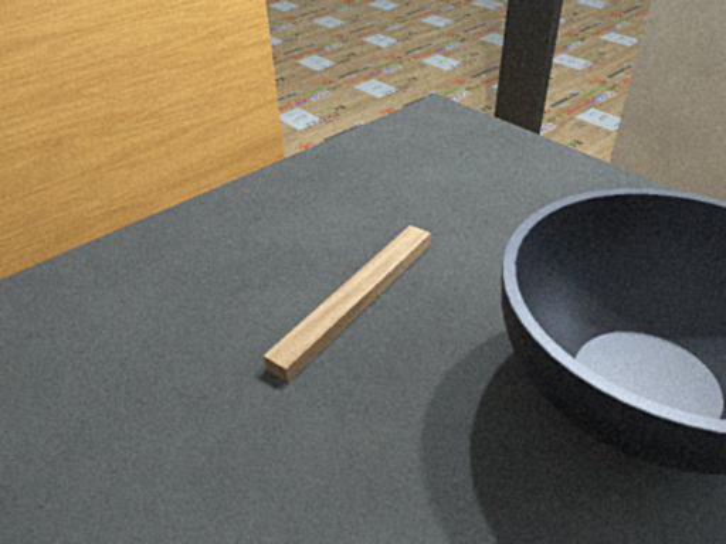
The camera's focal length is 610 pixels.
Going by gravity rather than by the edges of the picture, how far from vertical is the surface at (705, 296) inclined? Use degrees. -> 40
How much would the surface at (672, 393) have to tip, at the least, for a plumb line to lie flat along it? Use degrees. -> 90
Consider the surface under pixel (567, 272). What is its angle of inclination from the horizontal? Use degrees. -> 55
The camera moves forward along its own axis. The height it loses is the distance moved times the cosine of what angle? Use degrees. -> 50
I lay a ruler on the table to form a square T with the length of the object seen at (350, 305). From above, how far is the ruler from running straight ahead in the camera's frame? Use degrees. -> 54
